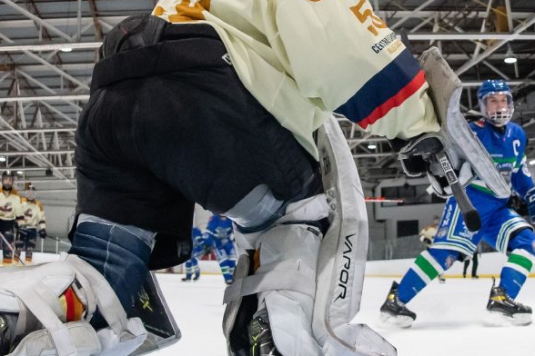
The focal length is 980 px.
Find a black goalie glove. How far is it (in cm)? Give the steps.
Pixel: (430, 163)
Endpoints: (404, 145), (464, 184)
Span in the image = √((464 - 404)² + (184 - 145)²) = 72 px
Physical span ≈ 25.1 cm
Distance from the camera = focal length · physical span / span in the image = 980 · 25.1 / 72 = 341.6 cm
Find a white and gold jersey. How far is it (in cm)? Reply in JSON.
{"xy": [307, 42], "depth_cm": 295.2}
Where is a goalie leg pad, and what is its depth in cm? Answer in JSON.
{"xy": [345, 271], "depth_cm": 318.5}
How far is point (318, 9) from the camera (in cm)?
296.2
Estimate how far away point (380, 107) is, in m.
3.038
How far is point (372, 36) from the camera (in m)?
2.964
